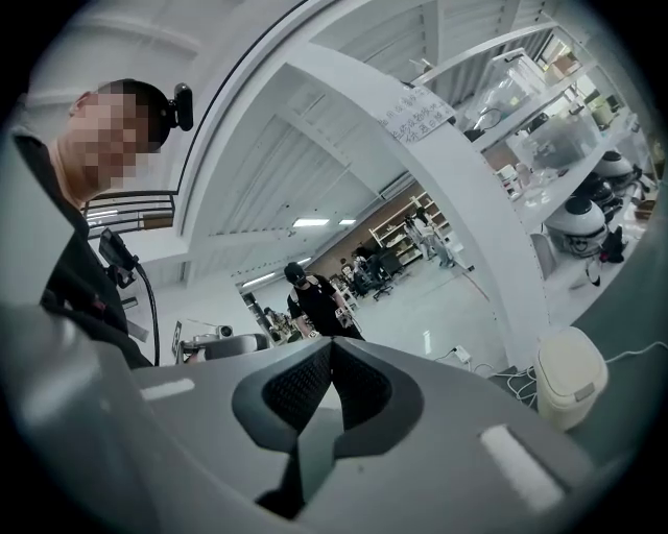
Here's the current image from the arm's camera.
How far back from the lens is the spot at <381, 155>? Approximately 9.9ft
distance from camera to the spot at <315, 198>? Approximately 10.6ft
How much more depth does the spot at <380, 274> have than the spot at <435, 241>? Approximately 3.6ft
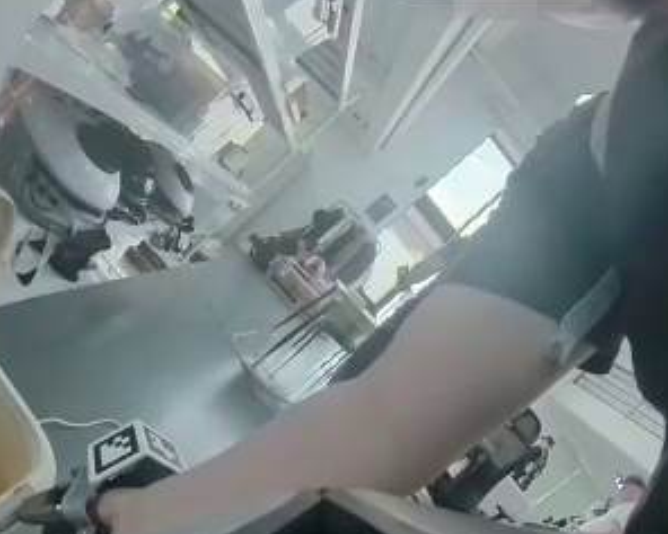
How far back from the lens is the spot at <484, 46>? Approximately 17.0ft
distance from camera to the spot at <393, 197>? Approximately 18.2ft
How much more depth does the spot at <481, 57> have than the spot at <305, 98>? Approximately 11.9ft
